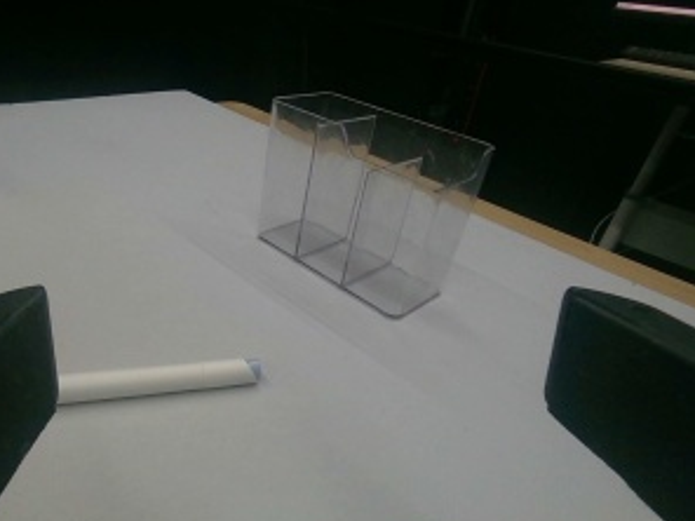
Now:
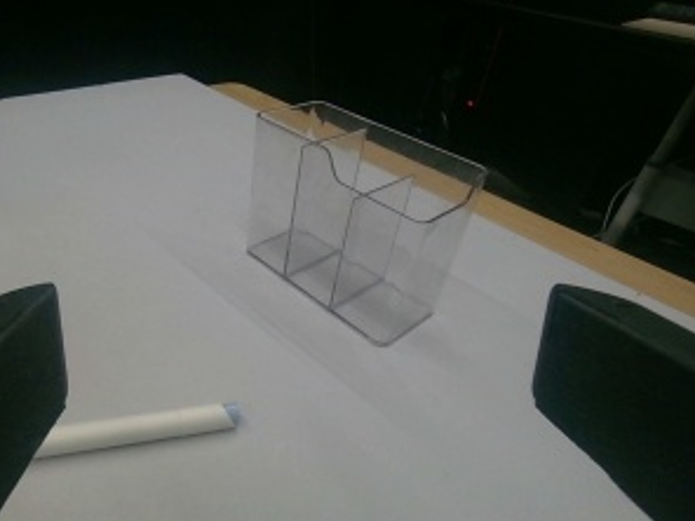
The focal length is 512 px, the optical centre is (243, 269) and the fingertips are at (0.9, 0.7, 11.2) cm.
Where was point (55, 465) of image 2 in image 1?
[78, 412]
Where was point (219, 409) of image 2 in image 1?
[242, 364]
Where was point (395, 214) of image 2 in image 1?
[409, 184]
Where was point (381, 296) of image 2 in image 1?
[390, 278]
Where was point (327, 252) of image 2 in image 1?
[336, 239]
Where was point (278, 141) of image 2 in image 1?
[292, 124]
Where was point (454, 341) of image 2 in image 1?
[462, 317]
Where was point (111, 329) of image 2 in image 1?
[128, 299]
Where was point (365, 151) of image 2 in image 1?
[375, 136]
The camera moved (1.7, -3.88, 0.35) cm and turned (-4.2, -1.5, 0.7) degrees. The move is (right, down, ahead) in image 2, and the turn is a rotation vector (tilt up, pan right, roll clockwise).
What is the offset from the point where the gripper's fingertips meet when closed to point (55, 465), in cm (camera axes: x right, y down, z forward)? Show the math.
Match in image 1: (78, 412)
Lens distortion: small
With the camera's turn undone = (78, 412) rotated by (4.2, 1.5, -0.7) degrees = (97, 373)
Parallax in y = 373 - 465 = -92 px
Pixels from centre = 373 - 269 = 104 px
Depth = (focal length * move down - pixels from centre * move ahead) / parallax = (512 * (-3.88) - 104 * 0.35) / (-92) = (-1986.56 - 36.4) / (-92) = -2022.96 / (-92) = 22.0 cm
Right of the camera: about -8.2 cm
Down from the camera: about 8.6 cm
Offset = (right, down, depth) - fingertips = (-8.2, 8.6, 22.0) - (0.9, 0.7, 11.2) = (-9.1, 7.9, 10.8) cm
Between the fingers? no
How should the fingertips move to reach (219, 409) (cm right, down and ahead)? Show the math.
Match in image 1: (242, 364)
Lens distortion: small
With the camera's turn undone = (242, 364) rotated by (4.2, 1.5, -0.7) degrees = (256, 326)
Parallax in y = 326 - 409 = -83 px
Pixels from centre = 326 - 269 = 57 px
Depth = (focal length * move down - pixels from centre * move ahead) / parallax = (512 * (-3.88) - 57 * 0.35) / (-83) = (-1986.56 - 19.95) / (-83) = -2006.51 / (-83) = 24.2 cm
Right of the camera = (x - centre x) * depth / focal length = (219 - 243) * 24.2 / 512 = -1.1 cm
Down from the camera = (y - centre y) * depth / focal length = (409 - 269) * 24.2 / 512 = 6.6 cm
Offset = (right, down, depth) - fingertips = (-1.1, 6.6, 24.2) - (0.9, 0.7, 11.2) = (-2.0, 5.9, 13.0) cm
Between the fingers? no
